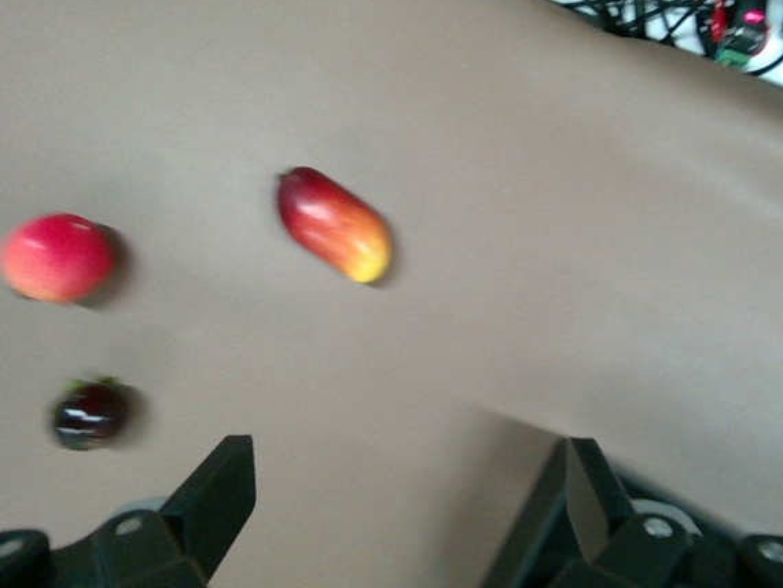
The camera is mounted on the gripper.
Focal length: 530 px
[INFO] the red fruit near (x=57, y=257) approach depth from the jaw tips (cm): 28.9
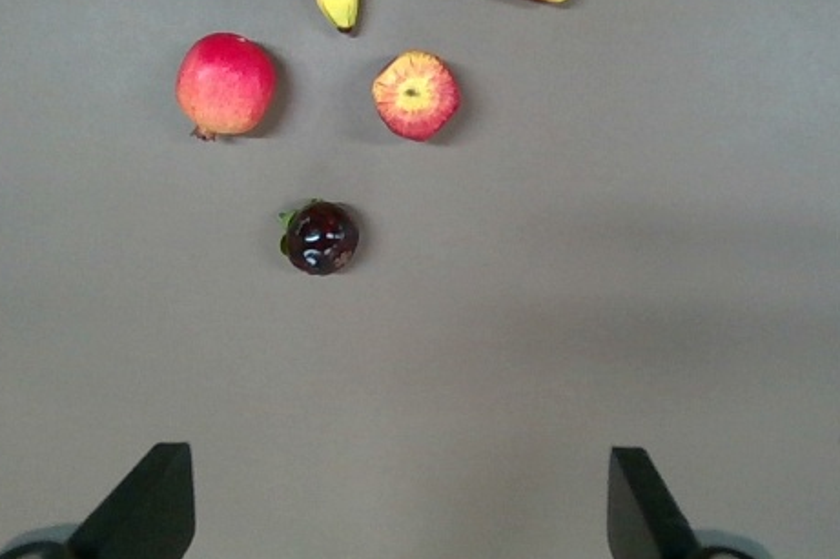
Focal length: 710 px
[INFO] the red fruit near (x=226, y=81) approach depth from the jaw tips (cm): 38.1
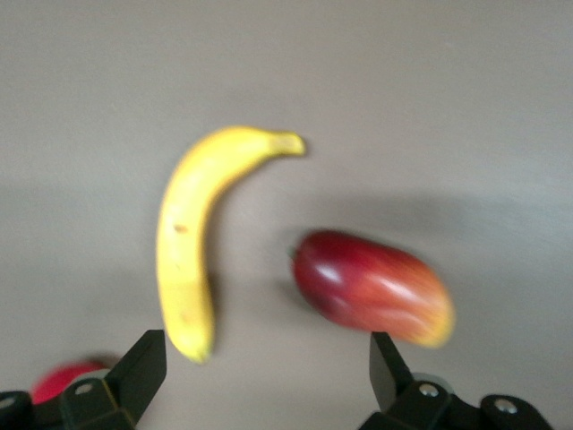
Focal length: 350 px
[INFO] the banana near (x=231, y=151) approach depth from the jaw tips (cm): 9.6
